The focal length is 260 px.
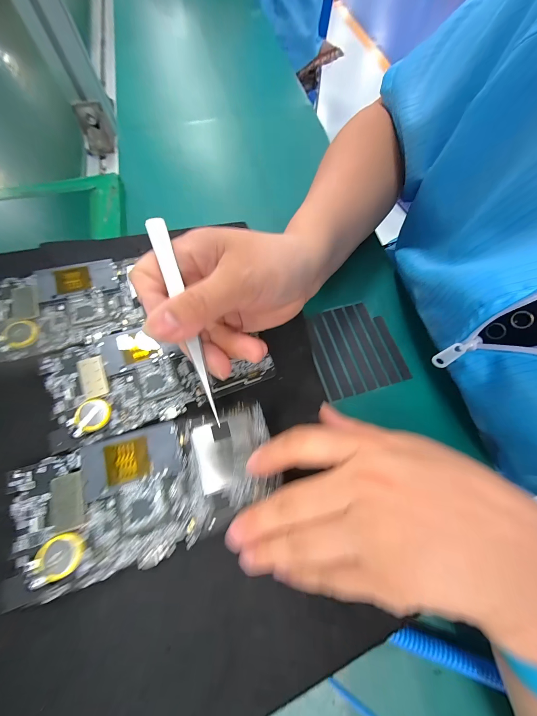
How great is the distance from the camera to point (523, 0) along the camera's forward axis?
145 mm

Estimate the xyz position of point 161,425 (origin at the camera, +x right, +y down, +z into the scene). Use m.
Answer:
(-0.074, 0.047, 0.177)

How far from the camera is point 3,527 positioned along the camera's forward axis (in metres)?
0.14

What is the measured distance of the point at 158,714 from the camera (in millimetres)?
128

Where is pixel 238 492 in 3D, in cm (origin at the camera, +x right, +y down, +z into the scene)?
(-2.0, 8.9, 17.1)

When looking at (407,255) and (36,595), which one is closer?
(36,595)

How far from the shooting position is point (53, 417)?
16.8 cm

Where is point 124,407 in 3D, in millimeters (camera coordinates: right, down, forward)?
(-100, 35, 178)

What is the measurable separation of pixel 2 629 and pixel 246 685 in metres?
0.13

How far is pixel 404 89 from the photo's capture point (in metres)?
0.21

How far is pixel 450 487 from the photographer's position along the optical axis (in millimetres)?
120

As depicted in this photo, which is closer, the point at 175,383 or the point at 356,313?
the point at 175,383

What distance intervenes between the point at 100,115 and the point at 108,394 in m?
0.39

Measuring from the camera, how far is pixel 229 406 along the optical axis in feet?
0.63

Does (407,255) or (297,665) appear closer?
(297,665)

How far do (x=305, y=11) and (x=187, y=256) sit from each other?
109.4 cm

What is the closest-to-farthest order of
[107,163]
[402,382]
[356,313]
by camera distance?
1. [402,382]
2. [356,313]
3. [107,163]

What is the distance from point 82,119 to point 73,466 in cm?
42.7

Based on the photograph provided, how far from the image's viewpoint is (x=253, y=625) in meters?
0.15

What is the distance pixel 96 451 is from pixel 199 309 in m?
0.12

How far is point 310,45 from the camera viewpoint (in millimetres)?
822

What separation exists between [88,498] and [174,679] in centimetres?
10.4

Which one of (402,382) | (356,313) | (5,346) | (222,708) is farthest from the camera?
(356,313)
